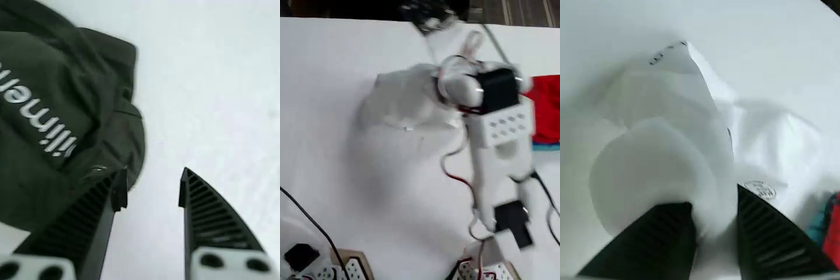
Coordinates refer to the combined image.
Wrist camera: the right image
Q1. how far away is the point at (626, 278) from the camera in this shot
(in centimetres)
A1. Somewhere near 8.5 centimetres.

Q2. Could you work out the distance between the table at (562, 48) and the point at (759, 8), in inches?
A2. Just about 8.5 inches.

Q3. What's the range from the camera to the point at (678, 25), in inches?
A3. Around 14.2 inches.

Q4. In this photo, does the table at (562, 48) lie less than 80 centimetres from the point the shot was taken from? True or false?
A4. True.

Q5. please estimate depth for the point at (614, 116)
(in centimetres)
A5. That's 33.0 centimetres.

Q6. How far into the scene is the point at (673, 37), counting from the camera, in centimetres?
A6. I'd estimate 35.7 centimetres.

